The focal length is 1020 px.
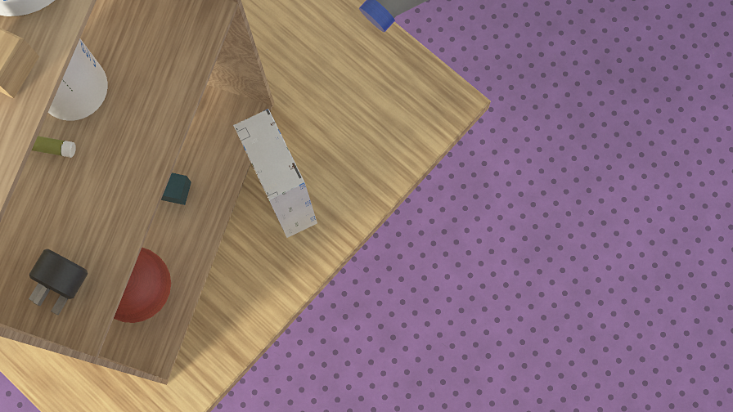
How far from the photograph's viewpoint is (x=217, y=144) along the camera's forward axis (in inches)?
47.04

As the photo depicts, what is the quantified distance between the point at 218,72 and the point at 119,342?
12.71 inches

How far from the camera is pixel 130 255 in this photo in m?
0.875

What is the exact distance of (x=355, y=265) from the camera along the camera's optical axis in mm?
2007

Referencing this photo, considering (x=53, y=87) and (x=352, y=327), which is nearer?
(x=53, y=87)

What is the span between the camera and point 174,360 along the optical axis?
44.82 inches

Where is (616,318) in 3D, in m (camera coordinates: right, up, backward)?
(0.483, -0.218, -1.972)

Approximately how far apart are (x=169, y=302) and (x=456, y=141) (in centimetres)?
38.1

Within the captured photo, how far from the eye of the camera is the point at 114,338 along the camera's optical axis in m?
1.144

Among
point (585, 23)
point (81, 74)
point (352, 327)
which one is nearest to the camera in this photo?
point (81, 74)

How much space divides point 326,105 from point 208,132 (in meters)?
0.143

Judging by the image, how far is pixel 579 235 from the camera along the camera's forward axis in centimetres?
201.2

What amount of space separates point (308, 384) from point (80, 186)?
44.57 inches

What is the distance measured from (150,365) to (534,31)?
1263 millimetres

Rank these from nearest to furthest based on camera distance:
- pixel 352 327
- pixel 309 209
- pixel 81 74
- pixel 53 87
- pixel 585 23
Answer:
pixel 53 87, pixel 81 74, pixel 309 209, pixel 352 327, pixel 585 23

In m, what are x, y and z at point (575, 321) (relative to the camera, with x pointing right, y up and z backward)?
(0.404, -0.224, -1.972)

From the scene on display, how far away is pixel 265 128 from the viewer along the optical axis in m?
1.011

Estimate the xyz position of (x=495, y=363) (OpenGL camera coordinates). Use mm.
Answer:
(247, -302, -1957)

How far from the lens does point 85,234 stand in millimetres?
880

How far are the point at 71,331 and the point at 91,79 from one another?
0.213 m

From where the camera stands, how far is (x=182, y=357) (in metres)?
1.143

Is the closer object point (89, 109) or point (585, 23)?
point (89, 109)
